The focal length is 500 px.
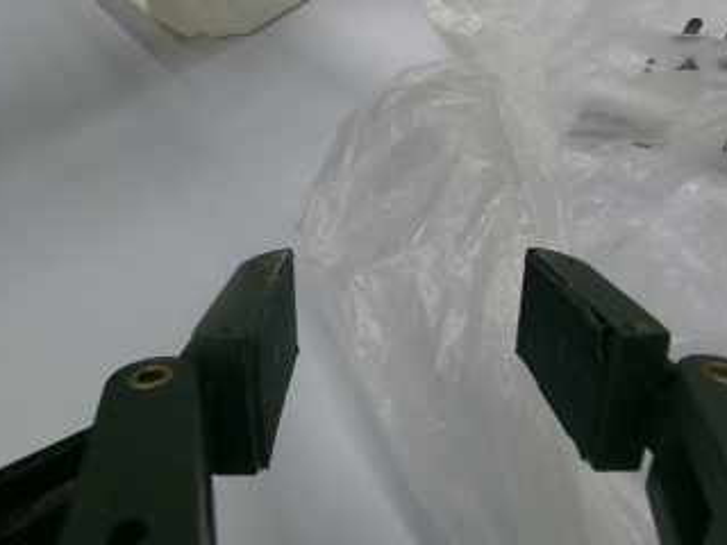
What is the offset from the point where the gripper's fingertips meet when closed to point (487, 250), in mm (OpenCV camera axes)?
(20, -12, 17)

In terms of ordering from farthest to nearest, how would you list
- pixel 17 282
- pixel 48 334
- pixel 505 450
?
pixel 17 282 → pixel 48 334 → pixel 505 450

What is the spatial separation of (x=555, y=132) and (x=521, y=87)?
0.037 meters

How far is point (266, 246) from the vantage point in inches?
8.55

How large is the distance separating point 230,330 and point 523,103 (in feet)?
0.665

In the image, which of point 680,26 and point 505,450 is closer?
point 505,450

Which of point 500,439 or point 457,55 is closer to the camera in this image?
point 500,439

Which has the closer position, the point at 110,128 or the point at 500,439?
the point at 500,439

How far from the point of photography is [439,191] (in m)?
0.146

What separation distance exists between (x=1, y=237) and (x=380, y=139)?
0.730 feet

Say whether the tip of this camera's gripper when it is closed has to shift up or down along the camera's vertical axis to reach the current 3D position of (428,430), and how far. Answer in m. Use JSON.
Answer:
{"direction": "down", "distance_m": 0.044}

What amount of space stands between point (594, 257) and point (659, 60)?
104 millimetres

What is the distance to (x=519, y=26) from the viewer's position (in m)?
0.266

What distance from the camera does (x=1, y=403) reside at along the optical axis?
0.203m

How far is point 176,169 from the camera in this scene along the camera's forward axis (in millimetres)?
264

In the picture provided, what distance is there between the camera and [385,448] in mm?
156

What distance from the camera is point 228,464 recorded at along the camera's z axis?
0.245 ft

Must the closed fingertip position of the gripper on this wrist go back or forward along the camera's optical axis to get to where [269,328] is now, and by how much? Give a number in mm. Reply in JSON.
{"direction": "back", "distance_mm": 32}

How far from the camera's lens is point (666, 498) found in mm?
63

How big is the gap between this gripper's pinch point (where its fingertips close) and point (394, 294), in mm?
25

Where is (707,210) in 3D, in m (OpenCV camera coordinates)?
(0.126, -0.023, 0.176)

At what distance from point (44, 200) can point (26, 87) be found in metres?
0.137

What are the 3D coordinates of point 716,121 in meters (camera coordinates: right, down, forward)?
(0.136, -0.058, 0.184)

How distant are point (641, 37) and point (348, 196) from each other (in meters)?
0.169

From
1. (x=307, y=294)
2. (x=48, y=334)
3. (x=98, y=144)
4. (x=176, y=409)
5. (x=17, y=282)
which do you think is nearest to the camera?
(x=176, y=409)

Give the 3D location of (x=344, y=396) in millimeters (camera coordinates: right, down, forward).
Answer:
(-6, 42, 169)

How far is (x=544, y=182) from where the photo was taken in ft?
0.655
